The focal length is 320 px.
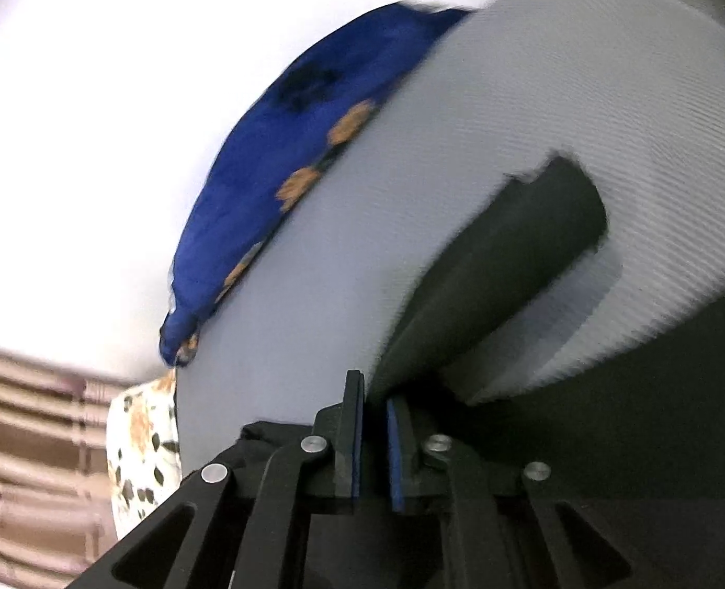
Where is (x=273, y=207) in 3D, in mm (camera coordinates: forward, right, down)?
(385, -111, -108)

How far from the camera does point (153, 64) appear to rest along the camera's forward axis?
275 mm

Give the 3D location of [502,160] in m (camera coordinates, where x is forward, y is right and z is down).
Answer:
(0.192, 0.095, -0.092)

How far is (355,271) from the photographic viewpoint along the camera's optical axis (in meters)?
0.280

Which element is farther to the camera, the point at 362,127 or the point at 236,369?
the point at 236,369

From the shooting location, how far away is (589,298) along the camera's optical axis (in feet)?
0.446

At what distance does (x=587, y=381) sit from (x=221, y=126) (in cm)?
49.4

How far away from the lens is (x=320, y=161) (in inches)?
13.78

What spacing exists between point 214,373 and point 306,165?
0.382m

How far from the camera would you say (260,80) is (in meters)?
0.341

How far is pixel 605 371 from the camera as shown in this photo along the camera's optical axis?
0.120m

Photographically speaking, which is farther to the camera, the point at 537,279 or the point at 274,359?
the point at 274,359

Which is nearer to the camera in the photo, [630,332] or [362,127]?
[630,332]

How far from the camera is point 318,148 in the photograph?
0.334 m

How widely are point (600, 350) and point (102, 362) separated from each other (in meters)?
1.311

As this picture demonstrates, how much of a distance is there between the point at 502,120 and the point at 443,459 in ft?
0.748

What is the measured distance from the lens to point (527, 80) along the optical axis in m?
0.185
